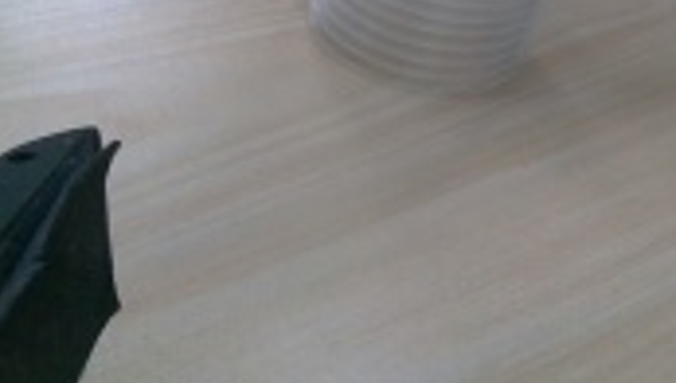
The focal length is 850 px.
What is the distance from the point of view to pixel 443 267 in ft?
0.656

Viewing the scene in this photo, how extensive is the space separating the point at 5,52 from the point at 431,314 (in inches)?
5.16

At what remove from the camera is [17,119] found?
0.680 ft

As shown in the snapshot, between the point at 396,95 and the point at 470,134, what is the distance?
0.024 m

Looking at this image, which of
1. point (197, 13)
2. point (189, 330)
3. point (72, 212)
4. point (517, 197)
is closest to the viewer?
point (72, 212)

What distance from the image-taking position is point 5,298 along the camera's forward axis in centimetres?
7.0

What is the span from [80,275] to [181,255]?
0.103 meters

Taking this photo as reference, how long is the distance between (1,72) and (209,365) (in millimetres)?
102

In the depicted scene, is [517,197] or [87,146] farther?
[517,197]

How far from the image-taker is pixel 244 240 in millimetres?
194

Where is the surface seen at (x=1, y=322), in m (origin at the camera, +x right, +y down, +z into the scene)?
(-0.027, 0.011, 0.069)

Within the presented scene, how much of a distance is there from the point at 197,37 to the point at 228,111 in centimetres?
3.3

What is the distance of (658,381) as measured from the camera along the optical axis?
0.618ft

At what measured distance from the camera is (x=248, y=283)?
0.186 metres

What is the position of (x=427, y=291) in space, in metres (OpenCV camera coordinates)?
(0.020, 0.022, 0.194)

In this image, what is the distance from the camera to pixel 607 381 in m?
0.186

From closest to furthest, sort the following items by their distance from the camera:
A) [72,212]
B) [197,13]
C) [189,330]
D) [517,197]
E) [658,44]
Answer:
[72,212]
[189,330]
[517,197]
[197,13]
[658,44]

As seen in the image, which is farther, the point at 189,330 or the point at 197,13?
the point at 197,13

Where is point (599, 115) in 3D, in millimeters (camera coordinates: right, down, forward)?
(78, -23, 253)

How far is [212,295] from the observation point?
0.182 meters

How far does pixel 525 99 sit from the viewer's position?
251 millimetres

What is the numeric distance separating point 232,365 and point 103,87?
3.48 inches

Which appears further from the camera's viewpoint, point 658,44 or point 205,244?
point 658,44
